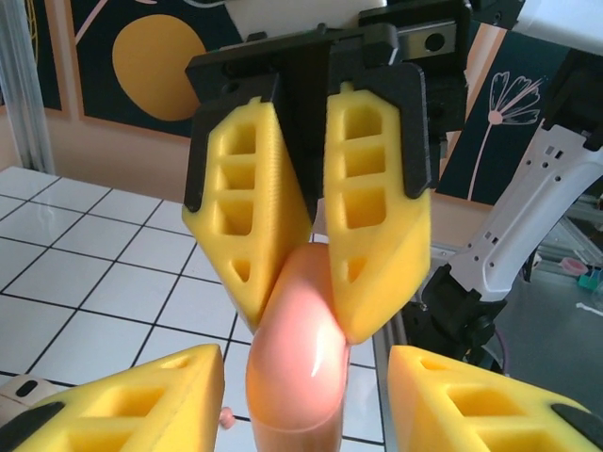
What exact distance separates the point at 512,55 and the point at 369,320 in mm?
686

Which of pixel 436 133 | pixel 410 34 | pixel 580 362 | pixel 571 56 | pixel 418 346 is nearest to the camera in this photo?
pixel 410 34

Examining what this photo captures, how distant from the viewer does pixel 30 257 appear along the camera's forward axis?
53.4 centimetres

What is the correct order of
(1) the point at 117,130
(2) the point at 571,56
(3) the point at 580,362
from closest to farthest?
(2) the point at 571,56 < (3) the point at 580,362 < (1) the point at 117,130

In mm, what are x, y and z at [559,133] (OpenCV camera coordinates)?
(253, -93, 360)

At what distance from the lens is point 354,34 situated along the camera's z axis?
0.374ft

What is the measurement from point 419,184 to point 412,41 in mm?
62

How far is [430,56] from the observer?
4.93 inches

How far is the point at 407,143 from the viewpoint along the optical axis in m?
0.093

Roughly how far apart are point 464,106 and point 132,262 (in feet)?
1.794

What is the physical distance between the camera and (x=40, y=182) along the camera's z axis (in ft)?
2.258

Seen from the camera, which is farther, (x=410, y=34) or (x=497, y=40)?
(x=497, y=40)

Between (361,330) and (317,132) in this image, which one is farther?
(317,132)

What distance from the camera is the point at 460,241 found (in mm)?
799

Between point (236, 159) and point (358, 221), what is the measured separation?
39mm

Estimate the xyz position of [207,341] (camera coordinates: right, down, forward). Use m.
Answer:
(-0.119, 0.147, 0.481)

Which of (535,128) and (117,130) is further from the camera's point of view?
(117,130)

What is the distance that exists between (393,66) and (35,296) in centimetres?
54.8

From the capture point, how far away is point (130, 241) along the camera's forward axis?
0.607 meters

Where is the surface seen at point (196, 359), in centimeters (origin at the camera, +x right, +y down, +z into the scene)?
(-2.2, 2.8, 8.0)

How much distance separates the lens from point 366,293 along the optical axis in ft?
0.283

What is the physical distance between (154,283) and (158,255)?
0.064 metres

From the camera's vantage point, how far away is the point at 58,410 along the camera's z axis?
0.201ft
